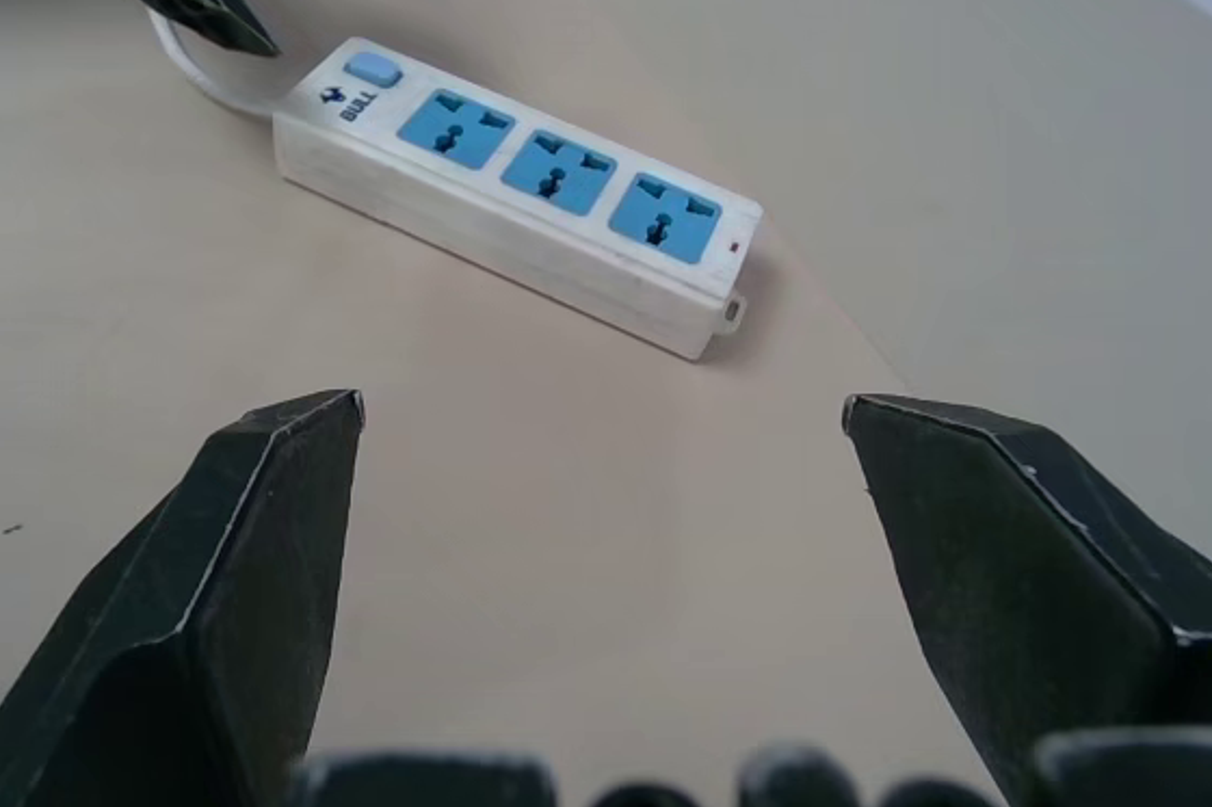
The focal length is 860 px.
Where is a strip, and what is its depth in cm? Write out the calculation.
Position in the image: (518, 189)
Edges: (293, 90), (739, 288)
Span in the image = sqrt((739 - 293)^2 + (288 - 90)^2) = 488 px
Actual span ≈ 18.0 cm
Distance from the camera = focal length * actual span / span in the image = 860 * 18.0 / 488 = 31.7 cm
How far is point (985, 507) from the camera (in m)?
0.075
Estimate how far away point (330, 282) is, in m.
0.308
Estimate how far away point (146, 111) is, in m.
0.343
